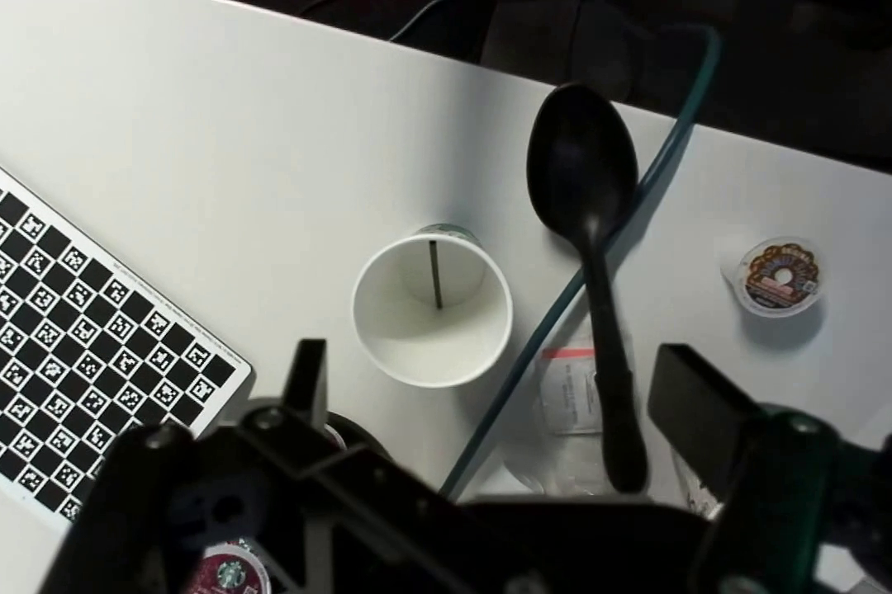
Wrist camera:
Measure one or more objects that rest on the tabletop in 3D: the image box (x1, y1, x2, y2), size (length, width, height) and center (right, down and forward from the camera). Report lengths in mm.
1. white paper cup: [352, 224, 513, 388], [86, 84, 112], [-7, -4, 385] mm

